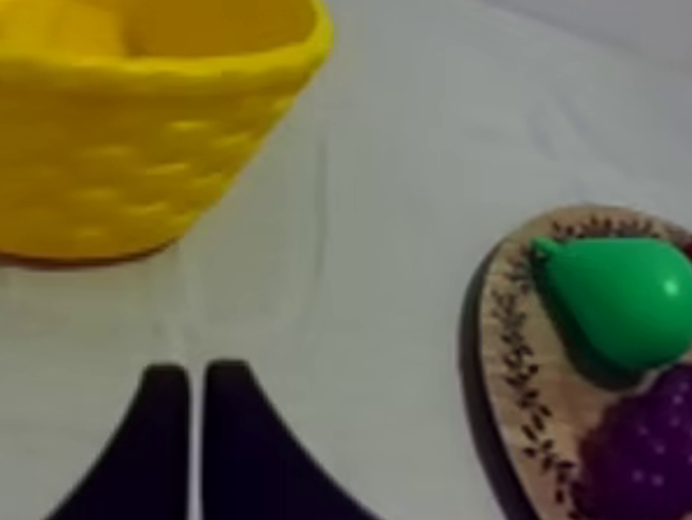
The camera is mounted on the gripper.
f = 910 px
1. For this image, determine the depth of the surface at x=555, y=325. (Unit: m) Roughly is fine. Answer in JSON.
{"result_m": 0.46}
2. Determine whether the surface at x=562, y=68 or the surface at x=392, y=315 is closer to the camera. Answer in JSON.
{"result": "surface at x=392, y=315"}
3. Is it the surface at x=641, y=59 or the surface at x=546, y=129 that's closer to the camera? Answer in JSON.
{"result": "surface at x=546, y=129"}
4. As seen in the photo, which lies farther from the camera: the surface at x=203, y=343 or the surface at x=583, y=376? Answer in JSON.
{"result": "surface at x=583, y=376"}
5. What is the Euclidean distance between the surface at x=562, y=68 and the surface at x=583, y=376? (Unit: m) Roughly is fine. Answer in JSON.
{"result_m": 0.35}
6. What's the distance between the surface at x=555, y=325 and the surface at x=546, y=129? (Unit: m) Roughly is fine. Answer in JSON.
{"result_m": 0.21}
